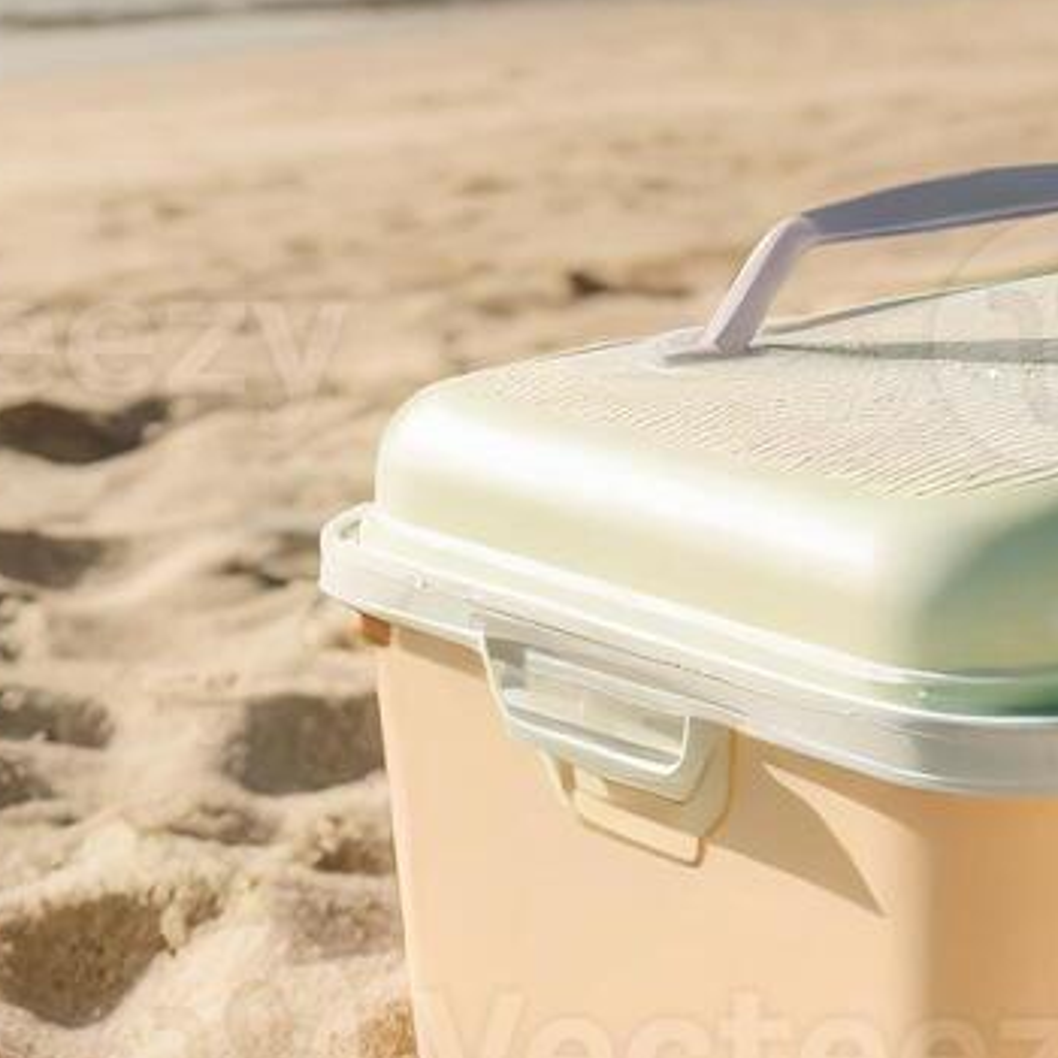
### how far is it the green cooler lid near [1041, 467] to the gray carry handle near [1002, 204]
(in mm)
139mm

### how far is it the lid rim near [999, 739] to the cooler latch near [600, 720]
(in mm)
152mm

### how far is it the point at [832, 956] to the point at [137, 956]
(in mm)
410mm

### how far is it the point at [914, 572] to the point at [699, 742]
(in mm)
92mm

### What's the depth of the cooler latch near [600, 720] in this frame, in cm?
115.0cm

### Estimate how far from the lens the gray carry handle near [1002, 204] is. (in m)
1.203m

